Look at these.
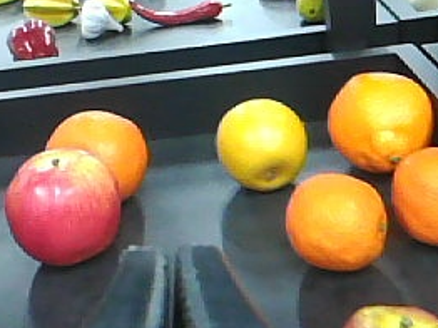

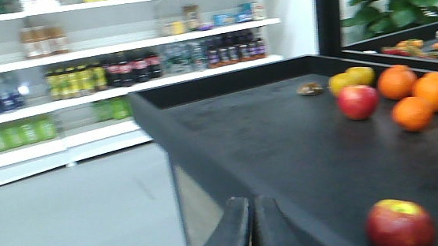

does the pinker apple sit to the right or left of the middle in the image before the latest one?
left

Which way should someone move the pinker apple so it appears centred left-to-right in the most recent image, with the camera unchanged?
left

